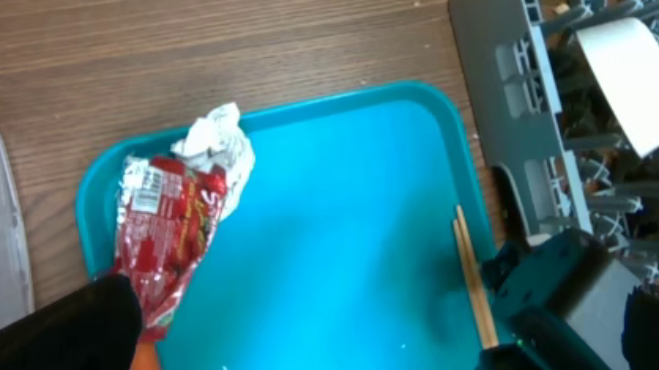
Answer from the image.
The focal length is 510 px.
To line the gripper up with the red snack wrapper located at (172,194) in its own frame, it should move 14.6 centimeters left and 12.8 centimeters down.
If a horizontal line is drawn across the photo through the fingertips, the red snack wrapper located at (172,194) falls above it.
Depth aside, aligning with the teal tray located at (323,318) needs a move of 4.7 centimeters left and 24.5 centimeters down.
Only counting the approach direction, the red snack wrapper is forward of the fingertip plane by 22.4 centimeters.
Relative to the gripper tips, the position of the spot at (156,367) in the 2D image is lower.
